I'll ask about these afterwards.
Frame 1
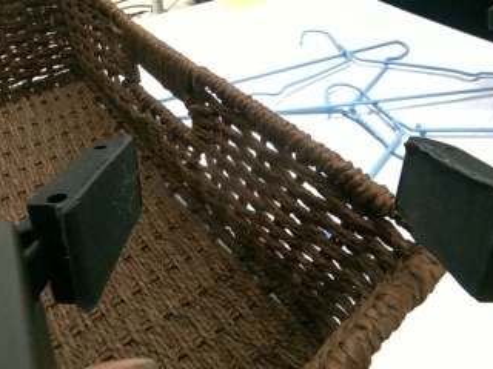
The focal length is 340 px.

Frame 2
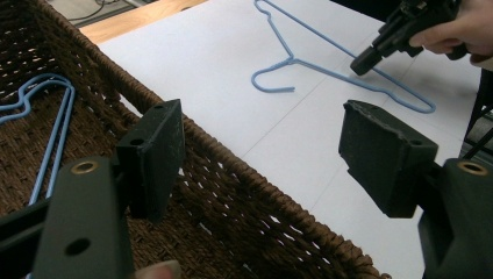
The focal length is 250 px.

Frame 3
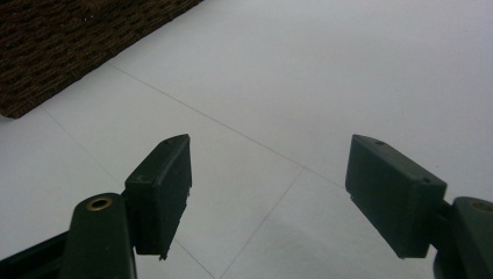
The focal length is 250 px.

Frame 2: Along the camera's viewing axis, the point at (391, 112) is 35.8 cm out.
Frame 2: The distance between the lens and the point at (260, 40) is 43.8 cm.
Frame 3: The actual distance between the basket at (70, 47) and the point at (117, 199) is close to 31.0 cm.
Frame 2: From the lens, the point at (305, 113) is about 33.7 cm away.
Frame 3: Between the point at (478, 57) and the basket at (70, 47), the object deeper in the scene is the basket at (70, 47).
